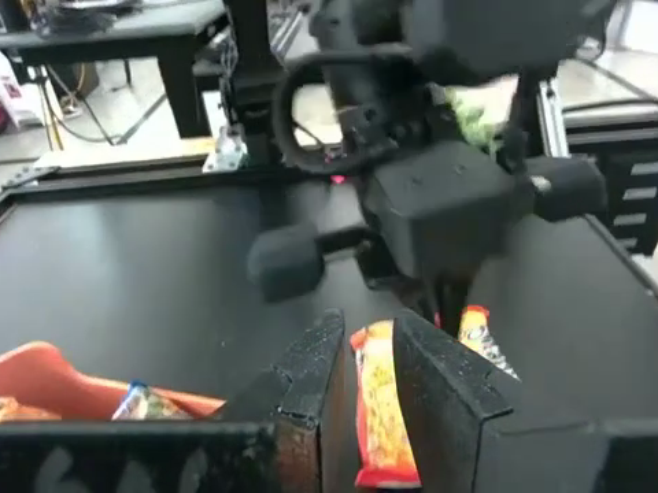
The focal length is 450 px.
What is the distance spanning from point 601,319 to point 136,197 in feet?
1.836

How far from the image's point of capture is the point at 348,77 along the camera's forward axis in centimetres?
21.2

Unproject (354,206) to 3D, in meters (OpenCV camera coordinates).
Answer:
(0.030, -0.049, 0.537)

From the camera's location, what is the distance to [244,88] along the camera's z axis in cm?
52.8

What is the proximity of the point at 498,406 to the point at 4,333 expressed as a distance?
483 mm

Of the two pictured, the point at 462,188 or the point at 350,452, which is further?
the point at 350,452

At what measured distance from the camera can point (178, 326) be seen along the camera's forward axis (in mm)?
399

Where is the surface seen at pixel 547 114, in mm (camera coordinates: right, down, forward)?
(267, -162, 541)

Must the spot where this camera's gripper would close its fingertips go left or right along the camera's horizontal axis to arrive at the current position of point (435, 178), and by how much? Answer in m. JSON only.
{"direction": "right", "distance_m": 0.033}

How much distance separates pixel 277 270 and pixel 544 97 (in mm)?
473

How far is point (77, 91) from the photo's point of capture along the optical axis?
12.183 feet

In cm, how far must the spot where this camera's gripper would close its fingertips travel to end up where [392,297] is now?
30.1

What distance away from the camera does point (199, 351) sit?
0.372 m

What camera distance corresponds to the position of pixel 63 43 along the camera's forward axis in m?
0.909

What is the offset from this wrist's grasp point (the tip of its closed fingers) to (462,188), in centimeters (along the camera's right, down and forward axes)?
(4.1, -4.2, 6.2)

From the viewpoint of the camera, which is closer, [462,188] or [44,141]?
[462,188]

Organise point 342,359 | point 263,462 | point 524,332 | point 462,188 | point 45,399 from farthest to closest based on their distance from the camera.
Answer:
point 524,332
point 45,399
point 462,188
point 342,359
point 263,462

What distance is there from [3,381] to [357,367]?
235mm

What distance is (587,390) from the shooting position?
31.0 centimetres

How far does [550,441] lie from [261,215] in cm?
50.9

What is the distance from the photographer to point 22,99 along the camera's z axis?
3411 millimetres

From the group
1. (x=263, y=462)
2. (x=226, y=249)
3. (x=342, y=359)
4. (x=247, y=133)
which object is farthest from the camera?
(x=247, y=133)

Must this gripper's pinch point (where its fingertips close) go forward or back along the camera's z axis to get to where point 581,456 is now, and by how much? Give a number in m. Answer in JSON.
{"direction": "back", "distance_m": 0.071}

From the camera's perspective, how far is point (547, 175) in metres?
0.224

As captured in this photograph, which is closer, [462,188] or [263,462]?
[263,462]

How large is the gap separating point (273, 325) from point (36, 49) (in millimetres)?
914

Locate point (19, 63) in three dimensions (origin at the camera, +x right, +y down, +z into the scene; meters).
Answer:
(-0.671, -0.397, 0.955)
